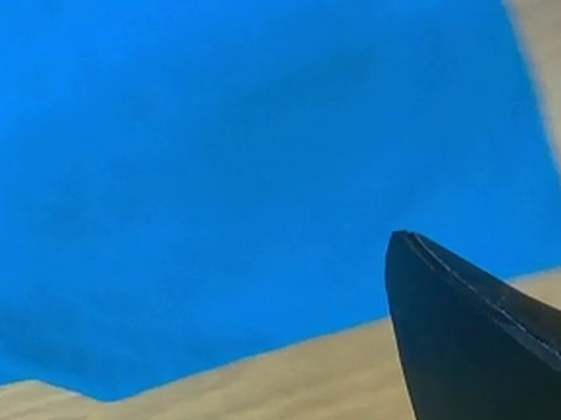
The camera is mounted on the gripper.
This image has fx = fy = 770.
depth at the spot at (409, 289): 0.14 metres
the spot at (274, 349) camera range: 0.28 metres
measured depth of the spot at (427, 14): 0.24 metres
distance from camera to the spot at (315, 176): 0.26 metres
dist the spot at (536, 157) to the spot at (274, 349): 0.11 metres
